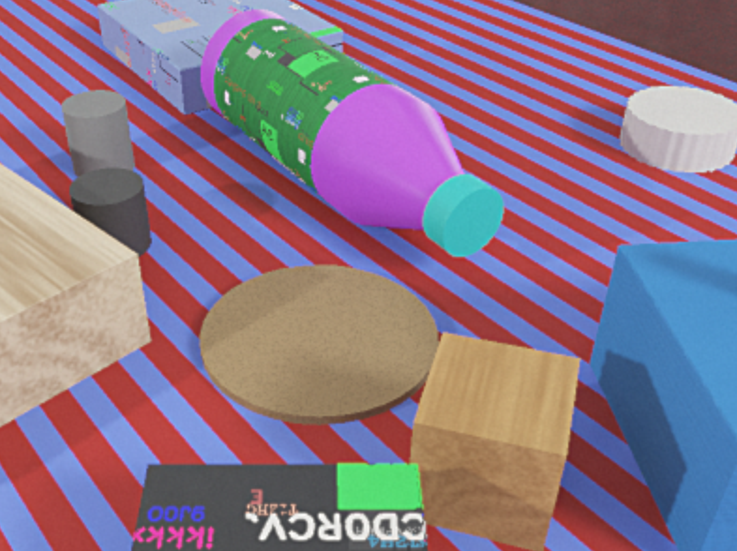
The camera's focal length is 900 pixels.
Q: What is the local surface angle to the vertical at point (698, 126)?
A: 88 degrees.
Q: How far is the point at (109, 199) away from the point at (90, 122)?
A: 69 mm.
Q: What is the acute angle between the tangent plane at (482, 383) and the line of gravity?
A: 90 degrees.
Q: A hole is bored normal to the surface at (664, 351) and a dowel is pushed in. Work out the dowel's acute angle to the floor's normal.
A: 90 degrees.
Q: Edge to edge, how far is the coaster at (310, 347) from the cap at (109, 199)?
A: 51 mm.
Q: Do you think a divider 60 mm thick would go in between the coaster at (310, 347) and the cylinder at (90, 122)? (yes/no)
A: Yes.
